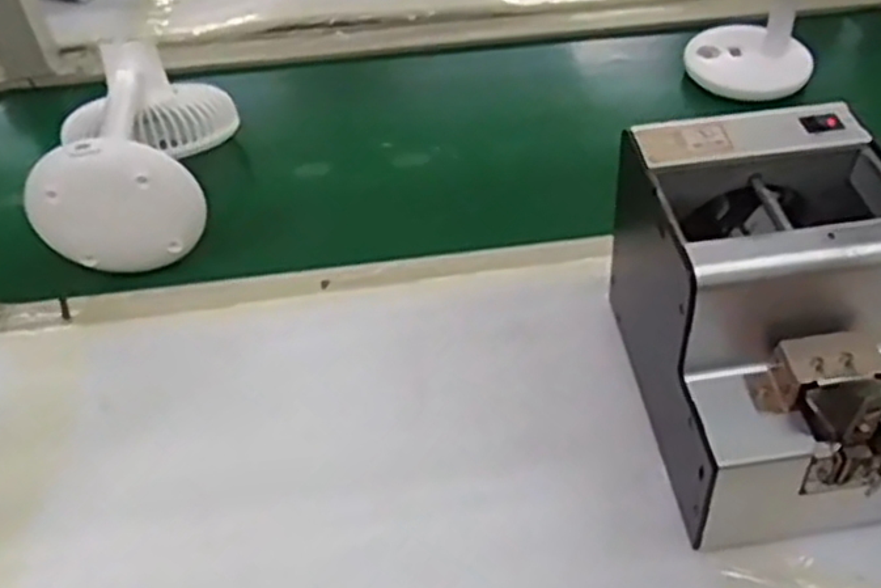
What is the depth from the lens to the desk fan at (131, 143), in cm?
64.6
